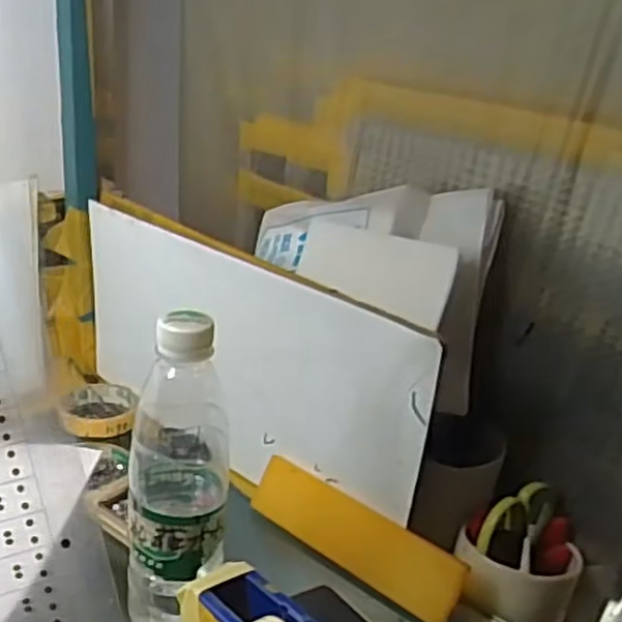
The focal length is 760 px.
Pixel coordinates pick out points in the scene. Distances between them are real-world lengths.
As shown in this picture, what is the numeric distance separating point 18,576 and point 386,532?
413 mm

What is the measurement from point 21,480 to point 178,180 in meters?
0.825

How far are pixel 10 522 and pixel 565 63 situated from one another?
1.701 feet

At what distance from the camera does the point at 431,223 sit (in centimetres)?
67.9

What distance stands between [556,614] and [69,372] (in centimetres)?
55.9

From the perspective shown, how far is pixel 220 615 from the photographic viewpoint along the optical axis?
0.410 meters

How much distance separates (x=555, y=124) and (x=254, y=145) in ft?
1.143

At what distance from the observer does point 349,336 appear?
0.580 meters

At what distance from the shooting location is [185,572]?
0.456m

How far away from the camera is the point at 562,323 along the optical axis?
2.061 ft

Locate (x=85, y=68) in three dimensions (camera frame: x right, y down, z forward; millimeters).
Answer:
(-223, -233, 756)

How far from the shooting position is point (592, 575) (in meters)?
0.607

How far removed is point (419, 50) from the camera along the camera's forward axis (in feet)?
2.315

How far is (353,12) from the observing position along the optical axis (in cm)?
75.3

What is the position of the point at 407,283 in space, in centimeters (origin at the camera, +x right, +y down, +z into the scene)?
(7.0, -1.8, 63.5)

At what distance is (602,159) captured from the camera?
594 millimetres

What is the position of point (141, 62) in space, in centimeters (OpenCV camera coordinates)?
(-21.8, -30.6, 98.6)

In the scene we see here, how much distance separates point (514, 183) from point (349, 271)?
0.449ft
